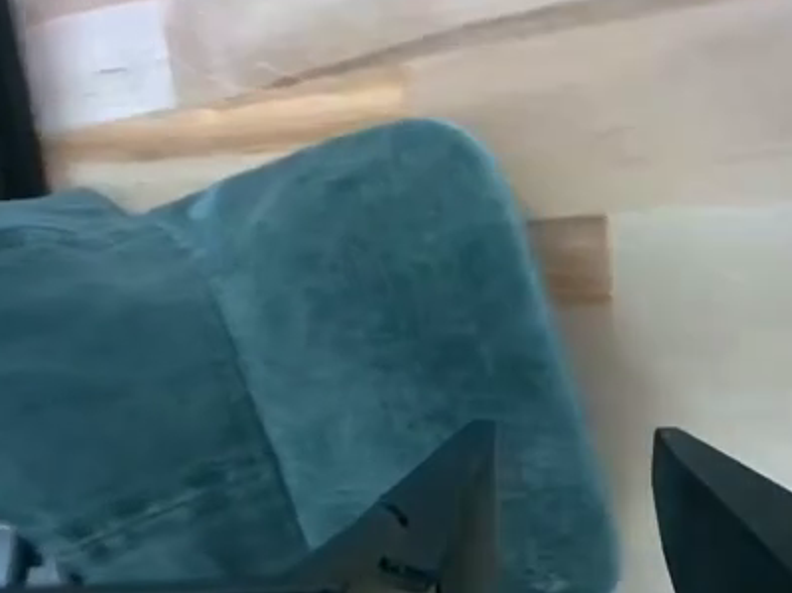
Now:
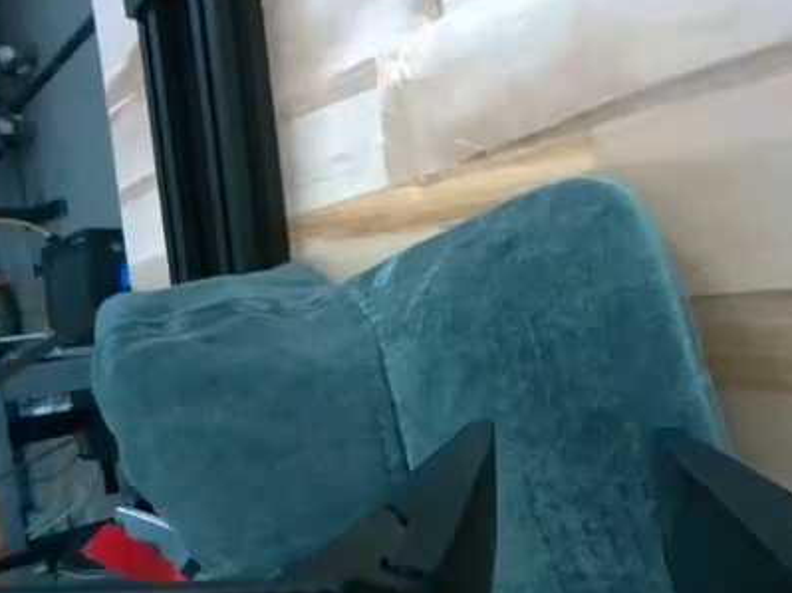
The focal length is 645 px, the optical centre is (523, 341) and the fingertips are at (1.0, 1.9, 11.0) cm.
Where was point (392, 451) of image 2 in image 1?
[234, 386]
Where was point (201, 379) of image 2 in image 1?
out of view
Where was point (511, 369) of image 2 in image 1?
[364, 302]
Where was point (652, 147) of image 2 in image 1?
[460, 85]
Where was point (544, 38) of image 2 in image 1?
out of view
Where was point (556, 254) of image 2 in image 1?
[403, 193]
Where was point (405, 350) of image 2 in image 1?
[241, 284]
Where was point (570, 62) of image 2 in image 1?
out of view
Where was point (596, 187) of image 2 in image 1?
[441, 129]
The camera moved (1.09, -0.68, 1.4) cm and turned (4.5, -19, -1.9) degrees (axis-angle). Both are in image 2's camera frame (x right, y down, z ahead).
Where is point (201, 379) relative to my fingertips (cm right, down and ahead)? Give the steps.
Match in image 1: out of view, so can't triangulate
Depth ≈ 16.4 cm
Right of the camera = (x − centre x) × depth ÷ focal length = (201 − 523) × 16.4 ÷ 645 = -8.2 cm
Down from the camera = (y − centre y) × depth ÷ focal length = (379 − 341) × 16.4 ÷ 645 = 1.0 cm
Offset = (right, down, depth) − fingertips = (-8.2, 1.0, 16.4) − (1.0, 1.9, 11.0) = (-9.2, -0.9, 5.4) cm
Would the fingertips close on that exact spot? no
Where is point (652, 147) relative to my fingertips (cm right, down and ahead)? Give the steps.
Match in image 1: (460, 85)
Lens distortion: small
With the camera's turn undone = (460, 85) rotated by (-4.5, 19, 1.9) degrees = (684, 138)
Parallax in x = 684 − 652 = 32 px
Pixels from centre = 684 − 523 = 161 px
Depth = (focal length × move right − pixels from centre × move ahead) ÷ parallax = (645 × 1.09 − 161 × 1.4) ÷ 32 = (703.05 − 225.4) ÷ 32 = 477.65 ÷ 32 = 14.9 cm
Right of the camera = (x − centre x) × depth ÷ focal length = (652 − 523) × 14.9 ÷ 645 = 3.0 cm
Down from the camera = (y − centre y) × depth ÷ focal length = (147 − 341) × 14.9 ÷ 645 = -4.5 cm
Offset = (right, down, depth) − fingertips = (3.0, -4.5, 14.9) − (1.0, 1.9, 11.0) = (2.0, -6.4, 3.9) cm
Would the fingertips close on that exact spot? no
